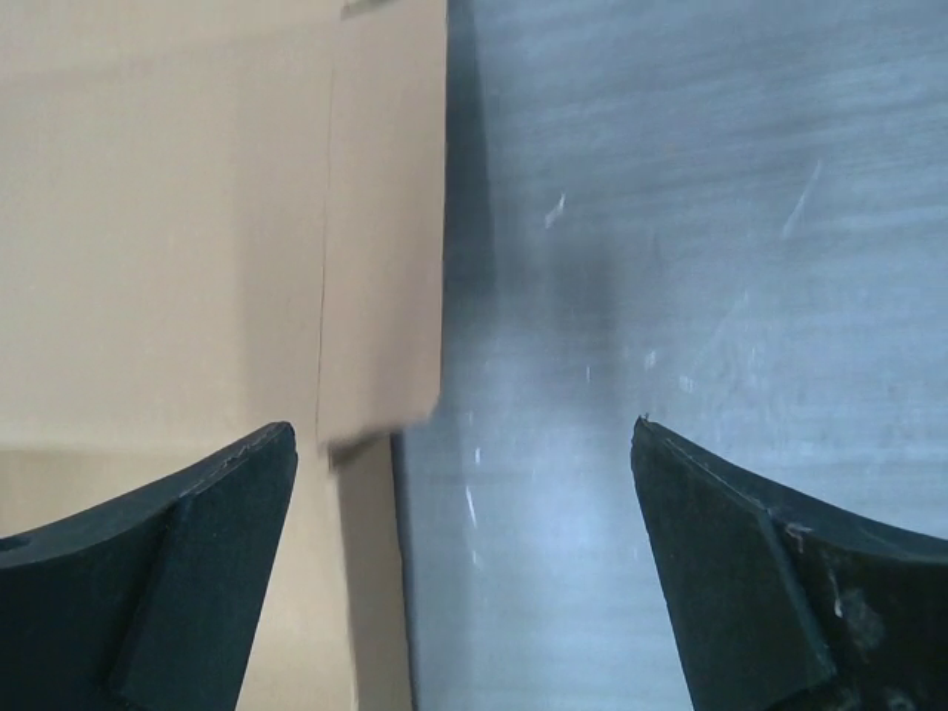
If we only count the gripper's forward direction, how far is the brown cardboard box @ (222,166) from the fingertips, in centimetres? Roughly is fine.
13 centimetres

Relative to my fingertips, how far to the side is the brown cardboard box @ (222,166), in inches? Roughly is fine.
4 inches to the left

